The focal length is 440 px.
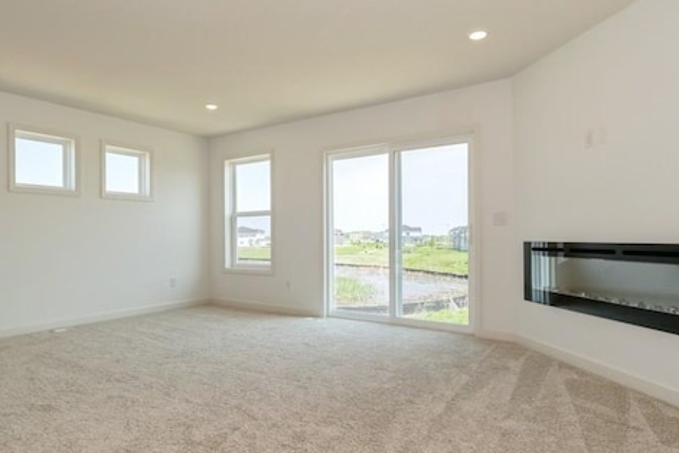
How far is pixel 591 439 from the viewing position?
7.49ft

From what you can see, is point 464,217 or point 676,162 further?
point 464,217

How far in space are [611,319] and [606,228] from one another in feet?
2.05

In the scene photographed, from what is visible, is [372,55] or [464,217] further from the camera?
[464,217]

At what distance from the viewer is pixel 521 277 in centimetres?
422

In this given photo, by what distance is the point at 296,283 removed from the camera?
19.2 feet

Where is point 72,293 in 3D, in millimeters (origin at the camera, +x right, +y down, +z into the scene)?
(-3129, 784, 5124)

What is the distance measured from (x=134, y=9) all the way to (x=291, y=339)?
3.09 m

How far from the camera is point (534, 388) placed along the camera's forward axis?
3.01 meters

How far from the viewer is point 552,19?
10.1ft

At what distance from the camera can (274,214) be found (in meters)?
6.04

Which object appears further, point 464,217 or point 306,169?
point 306,169

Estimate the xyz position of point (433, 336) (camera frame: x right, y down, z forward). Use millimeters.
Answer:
(941, 1109, 4499)

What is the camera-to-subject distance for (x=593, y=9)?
117 inches

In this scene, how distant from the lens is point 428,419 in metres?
2.52

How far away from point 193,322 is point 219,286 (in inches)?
56.8

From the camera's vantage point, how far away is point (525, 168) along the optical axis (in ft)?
13.5

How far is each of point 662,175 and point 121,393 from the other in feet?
12.2

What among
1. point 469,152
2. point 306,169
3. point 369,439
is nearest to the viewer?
point 369,439

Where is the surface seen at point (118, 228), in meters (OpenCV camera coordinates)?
(-2.82, 0.03, 5.60)

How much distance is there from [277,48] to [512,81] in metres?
2.29

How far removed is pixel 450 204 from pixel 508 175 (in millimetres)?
666

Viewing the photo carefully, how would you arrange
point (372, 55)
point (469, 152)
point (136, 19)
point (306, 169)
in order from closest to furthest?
point (136, 19)
point (372, 55)
point (469, 152)
point (306, 169)
